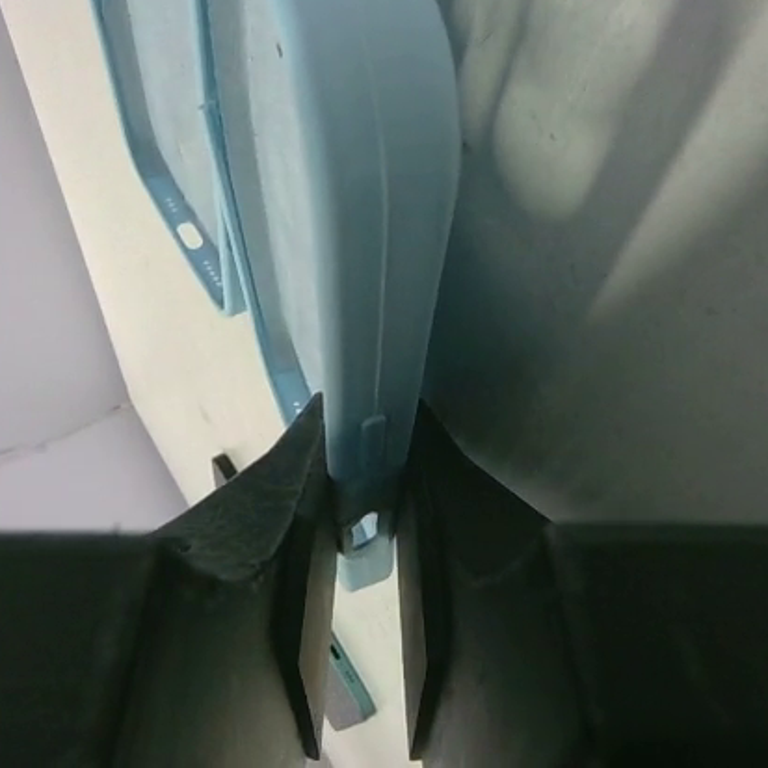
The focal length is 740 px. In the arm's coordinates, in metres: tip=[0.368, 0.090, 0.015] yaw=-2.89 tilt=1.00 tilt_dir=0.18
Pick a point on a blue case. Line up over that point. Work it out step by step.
Blue case: pixel (352, 155)
Where the gripper would land: (412, 389)
Gap right in the picture ≈ 0.025 m (measured in the arm's xy plane; from this camera angle, the point appears left of the landing spot)
Gap up in the picture ≈ 0.081 m
Picture right, in the arm's axes = (cos(yaw), sin(yaw)) = (cos(-2.89), sin(-2.89)) = (-0.969, -0.249)
Picture up, in the arm's axes = (-sin(yaw), cos(yaw)) = (0.249, -0.969)
Move = gap right * picture right + gap up * picture up = 0.025 * (-0.969, -0.249) + 0.081 * (0.249, -0.969) = (-0.004, -0.085) m
Goal = tip + move = (0.368, 0.090) + (-0.004, -0.085) = (0.364, 0.005) m
Length of the move = sqrt((-0.004)^2 + (-0.085)^2) = 0.085 m
Lined up before moving (within 0.02 m)? 0.085 >= 0.02, so no
